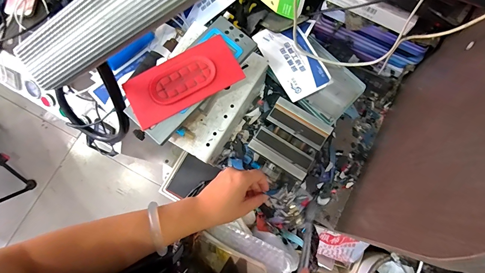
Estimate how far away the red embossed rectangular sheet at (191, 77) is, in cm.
41.4
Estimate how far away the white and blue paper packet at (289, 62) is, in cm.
48.0
